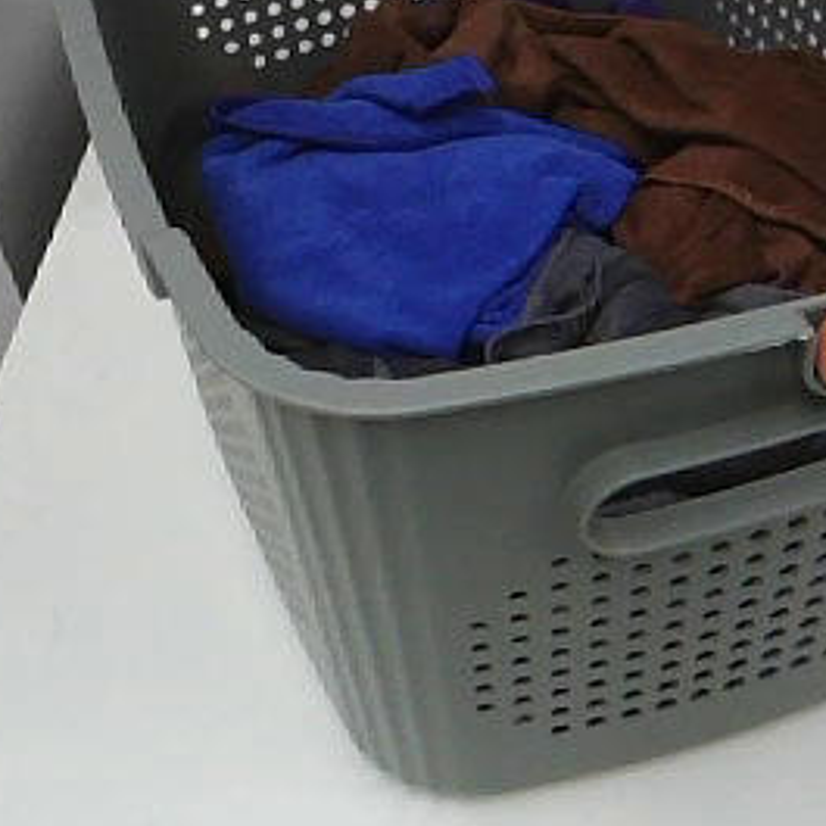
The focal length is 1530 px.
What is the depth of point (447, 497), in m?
0.331
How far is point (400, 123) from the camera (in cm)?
52.3
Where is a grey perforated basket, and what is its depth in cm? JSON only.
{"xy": [509, 624], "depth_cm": 37.9}
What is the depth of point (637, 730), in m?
0.437
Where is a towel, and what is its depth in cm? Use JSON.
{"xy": [394, 213], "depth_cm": 51.0}
